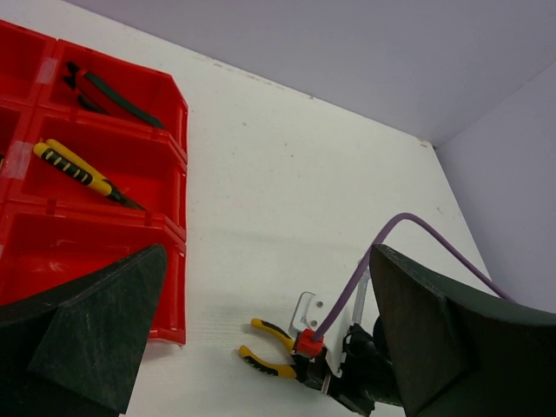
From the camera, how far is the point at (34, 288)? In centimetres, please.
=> 34.2 cm
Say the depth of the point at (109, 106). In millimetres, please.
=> 438 mm
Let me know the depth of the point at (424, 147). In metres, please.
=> 0.970 m
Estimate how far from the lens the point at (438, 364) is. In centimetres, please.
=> 8.6 cm
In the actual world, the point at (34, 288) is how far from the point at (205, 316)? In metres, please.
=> 0.183 m
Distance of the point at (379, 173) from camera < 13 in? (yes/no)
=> No
